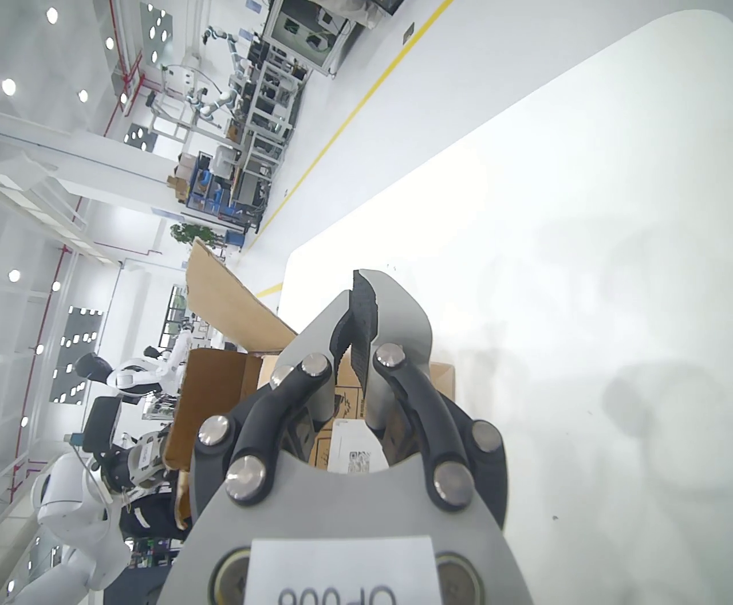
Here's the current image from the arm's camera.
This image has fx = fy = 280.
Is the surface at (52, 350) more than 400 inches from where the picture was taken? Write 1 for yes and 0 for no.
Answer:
0
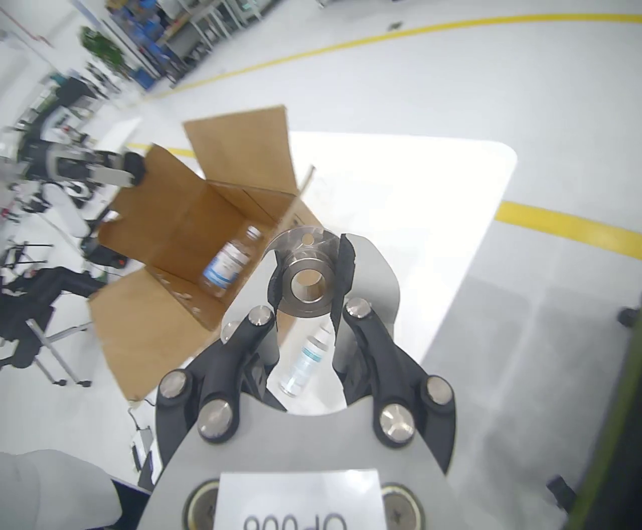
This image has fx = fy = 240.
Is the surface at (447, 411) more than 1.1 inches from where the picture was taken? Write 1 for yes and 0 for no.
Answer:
1
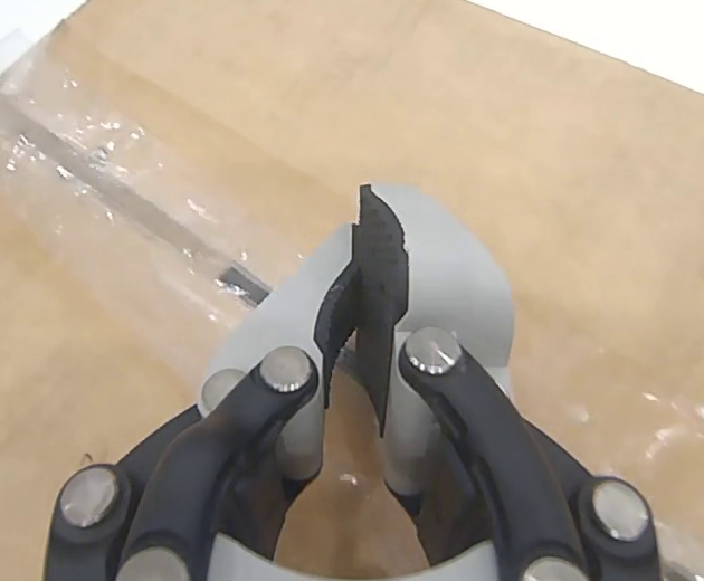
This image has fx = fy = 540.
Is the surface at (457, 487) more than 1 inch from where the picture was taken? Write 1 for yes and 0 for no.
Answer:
1
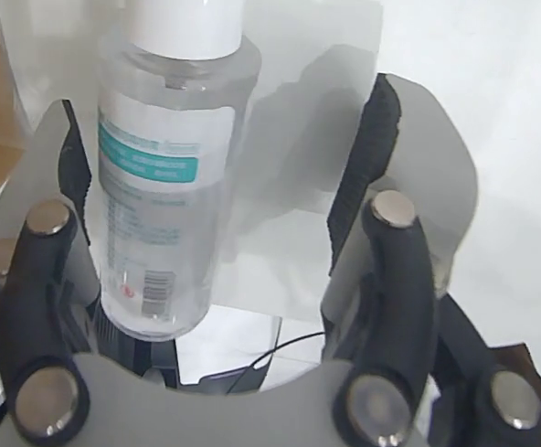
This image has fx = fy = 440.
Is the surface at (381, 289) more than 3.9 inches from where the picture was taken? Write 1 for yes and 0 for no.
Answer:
0
